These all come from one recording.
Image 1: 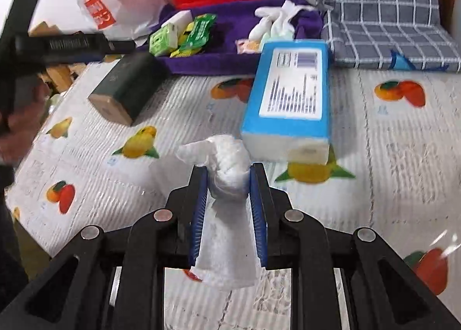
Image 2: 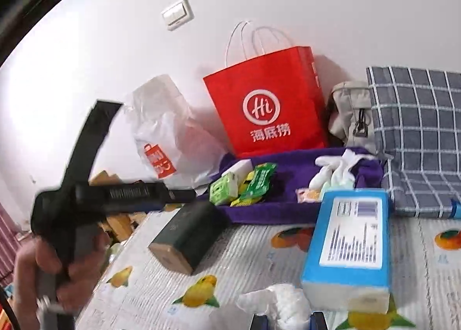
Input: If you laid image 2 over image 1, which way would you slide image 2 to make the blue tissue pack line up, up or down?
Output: Up
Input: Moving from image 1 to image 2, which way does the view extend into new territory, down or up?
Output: Up
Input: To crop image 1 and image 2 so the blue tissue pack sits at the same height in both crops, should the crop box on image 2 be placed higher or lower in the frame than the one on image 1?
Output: Lower
